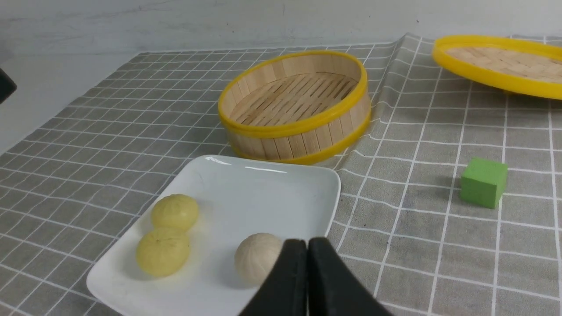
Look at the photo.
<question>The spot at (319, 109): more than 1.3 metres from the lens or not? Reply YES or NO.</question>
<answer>NO</answer>
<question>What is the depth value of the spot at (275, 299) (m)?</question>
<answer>0.082 metres</answer>
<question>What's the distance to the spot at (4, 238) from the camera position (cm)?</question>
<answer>61.5 centimetres</answer>
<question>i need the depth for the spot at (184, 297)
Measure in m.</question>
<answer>0.419 metres</answer>
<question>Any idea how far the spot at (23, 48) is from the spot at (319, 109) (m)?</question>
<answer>1.259 metres</answer>
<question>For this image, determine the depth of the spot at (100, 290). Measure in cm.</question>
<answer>43.9 centimetres</answer>
